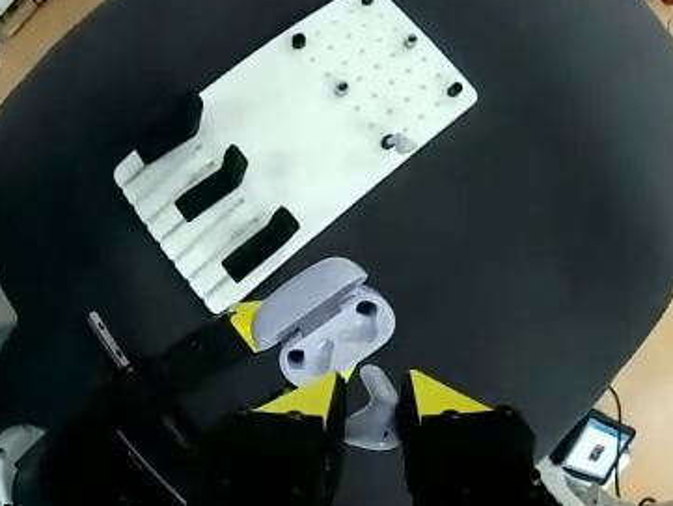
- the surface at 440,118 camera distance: 320 millimeters.
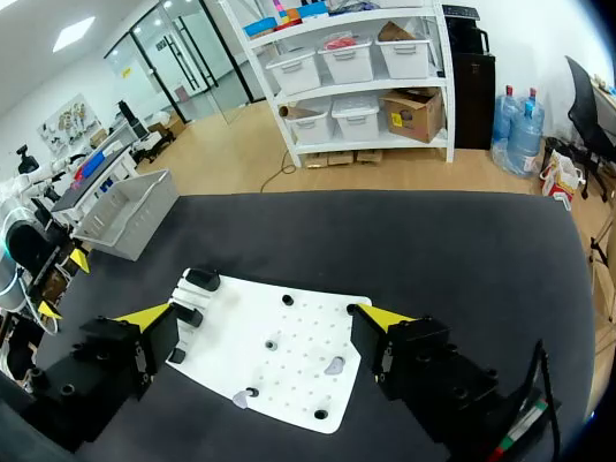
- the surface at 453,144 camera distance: 1332 millimeters.
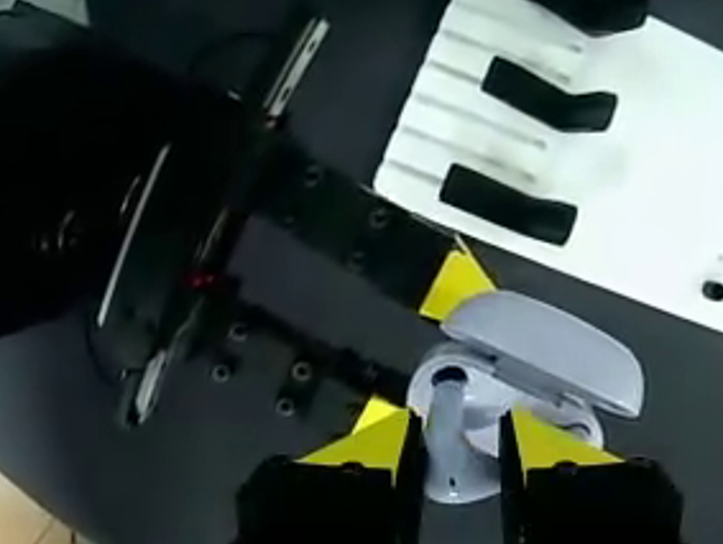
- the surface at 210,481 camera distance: 328 millimeters.
